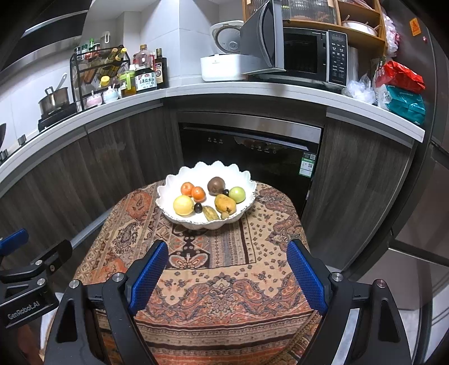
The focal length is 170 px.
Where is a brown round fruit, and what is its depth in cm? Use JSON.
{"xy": [216, 185], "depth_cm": 52.1}
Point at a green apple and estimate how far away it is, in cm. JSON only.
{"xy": [237, 194], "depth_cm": 48.7}
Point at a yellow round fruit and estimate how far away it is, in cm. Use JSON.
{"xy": [183, 205], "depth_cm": 45.3}
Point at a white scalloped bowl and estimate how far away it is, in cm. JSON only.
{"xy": [247, 180], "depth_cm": 52.3}
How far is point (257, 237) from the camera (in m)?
0.42
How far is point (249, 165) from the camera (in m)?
0.66
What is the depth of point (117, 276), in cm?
6.8
